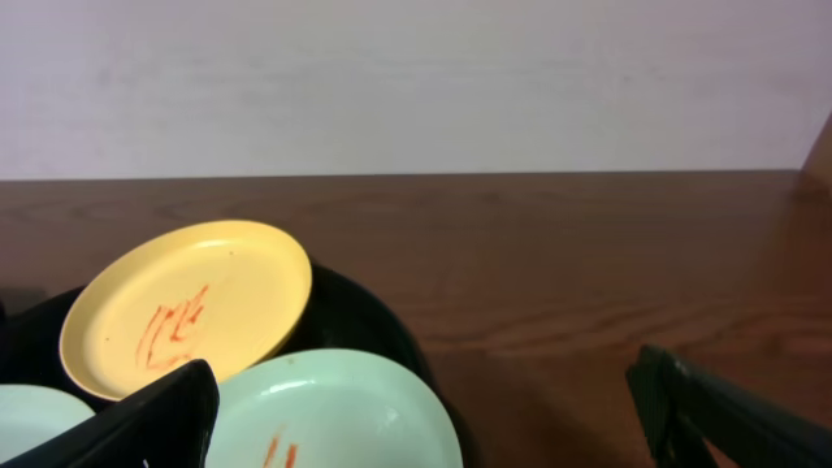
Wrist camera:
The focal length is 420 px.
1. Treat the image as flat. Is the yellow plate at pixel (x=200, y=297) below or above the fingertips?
above
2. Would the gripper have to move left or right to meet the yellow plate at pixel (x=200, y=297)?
left
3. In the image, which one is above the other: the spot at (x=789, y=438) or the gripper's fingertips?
the gripper's fingertips
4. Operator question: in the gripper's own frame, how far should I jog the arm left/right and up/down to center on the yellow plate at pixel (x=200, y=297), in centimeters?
left 17.8; down 12.4
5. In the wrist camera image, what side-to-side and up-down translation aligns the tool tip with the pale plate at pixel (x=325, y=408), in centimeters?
left 5.5; down 13.8
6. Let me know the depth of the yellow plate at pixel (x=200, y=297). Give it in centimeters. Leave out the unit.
35.1
